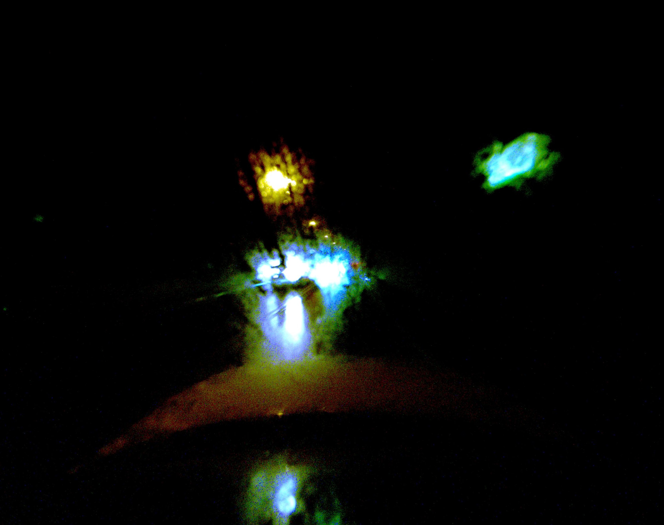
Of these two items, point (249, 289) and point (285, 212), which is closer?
point (249, 289)

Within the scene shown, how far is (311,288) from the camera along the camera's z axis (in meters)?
14.9

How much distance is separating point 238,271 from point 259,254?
4.34 m

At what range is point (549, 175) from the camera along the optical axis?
12.0 ft

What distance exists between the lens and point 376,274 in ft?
79.3

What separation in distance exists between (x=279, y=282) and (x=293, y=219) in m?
5.95

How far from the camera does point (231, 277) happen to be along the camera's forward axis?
16.3 metres

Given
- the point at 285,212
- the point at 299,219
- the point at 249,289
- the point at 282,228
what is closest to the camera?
the point at 249,289

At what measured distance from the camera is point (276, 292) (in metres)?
15.8

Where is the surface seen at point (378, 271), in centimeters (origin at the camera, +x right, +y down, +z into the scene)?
(405, 96, 2426)

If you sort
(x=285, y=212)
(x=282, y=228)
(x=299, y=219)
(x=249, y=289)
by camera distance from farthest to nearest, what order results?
1. (x=282, y=228)
2. (x=299, y=219)
3. (x=285, y=212)
4. (x=249, y=289)

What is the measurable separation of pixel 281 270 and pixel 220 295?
15.9 feet

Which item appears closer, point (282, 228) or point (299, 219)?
point (299, 219)

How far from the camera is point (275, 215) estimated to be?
17886mm

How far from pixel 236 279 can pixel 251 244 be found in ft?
12.2

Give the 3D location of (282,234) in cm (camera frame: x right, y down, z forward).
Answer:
(-579, -281, 2677)

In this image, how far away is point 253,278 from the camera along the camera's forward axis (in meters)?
19.3

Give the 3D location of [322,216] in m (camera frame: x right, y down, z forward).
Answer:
(-1.10, -3.34, 18.76)

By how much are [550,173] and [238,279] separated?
16.8m

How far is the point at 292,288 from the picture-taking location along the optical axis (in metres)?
15.9

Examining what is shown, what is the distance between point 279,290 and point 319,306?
7.77 metres

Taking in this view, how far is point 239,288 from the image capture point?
45.7ft
